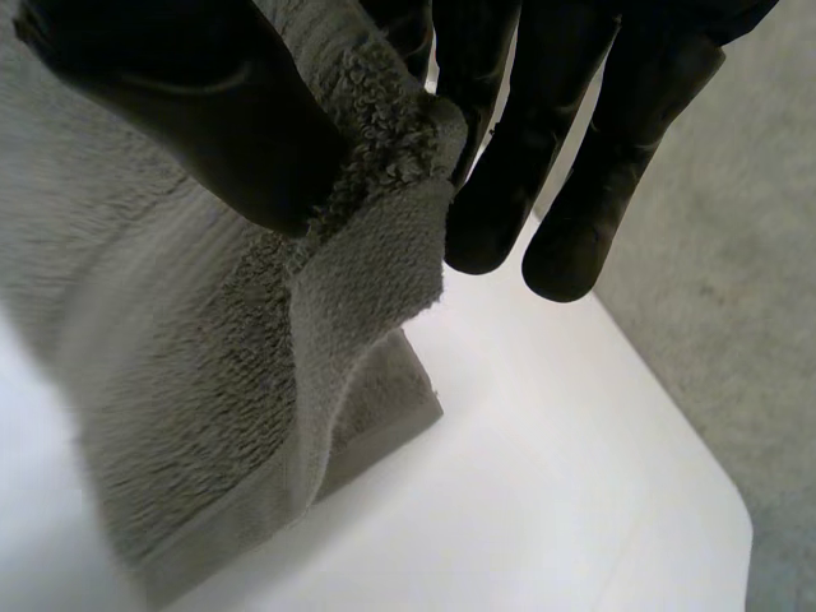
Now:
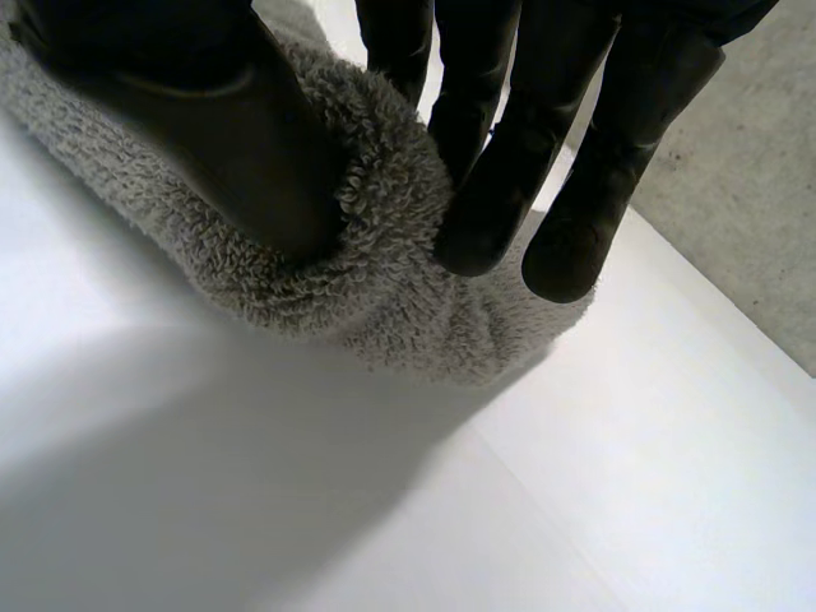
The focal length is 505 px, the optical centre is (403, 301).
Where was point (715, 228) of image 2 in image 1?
[636, 274]
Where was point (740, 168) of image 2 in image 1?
[663, 220]
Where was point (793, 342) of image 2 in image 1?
[693, 395]
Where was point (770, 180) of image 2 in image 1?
[689, 235]
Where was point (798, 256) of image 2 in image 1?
[706, 313]
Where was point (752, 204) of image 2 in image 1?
[671, 256]
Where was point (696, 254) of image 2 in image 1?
[617, 296]
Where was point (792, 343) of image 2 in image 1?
[692, 396]
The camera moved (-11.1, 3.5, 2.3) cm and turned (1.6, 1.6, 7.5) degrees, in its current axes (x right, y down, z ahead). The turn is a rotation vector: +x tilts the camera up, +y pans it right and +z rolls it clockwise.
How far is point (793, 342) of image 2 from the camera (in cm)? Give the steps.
Same point in image 1: (693, 395)
Lens distortion: small
Without the rotation = (693, 395) rotated by (-1.6, -1.6, -7.5) degrees = (686, 371)
Parallax in x = 686 - 793 = -107 px
Pixels from centre = 686 - 403 = 283 px
Depth = (focal length × move right - pixels from centre × move ahead) / parallax = (505 × (-11.1) - 283 × 2.3) / (-107) = (-5605.5 - 650.9) / (-107) = -6256.4 / (-107) = 58.5 cm
